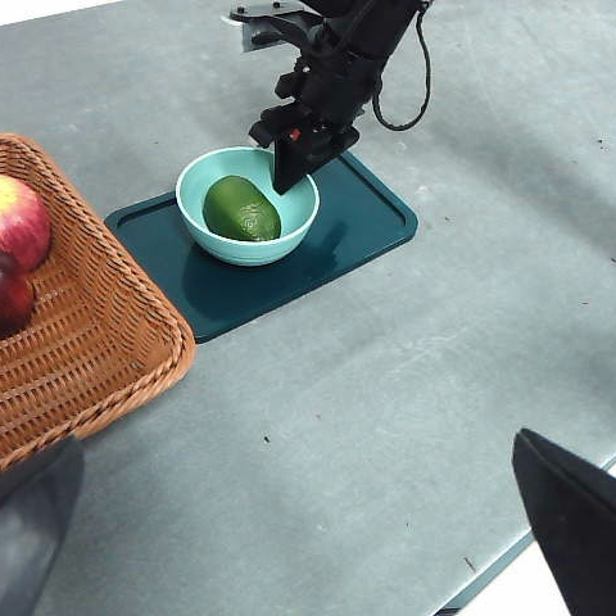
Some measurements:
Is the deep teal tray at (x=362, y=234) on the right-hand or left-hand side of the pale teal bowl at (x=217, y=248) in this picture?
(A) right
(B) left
(A) right
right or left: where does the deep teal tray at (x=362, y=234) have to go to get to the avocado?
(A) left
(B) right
(A) left
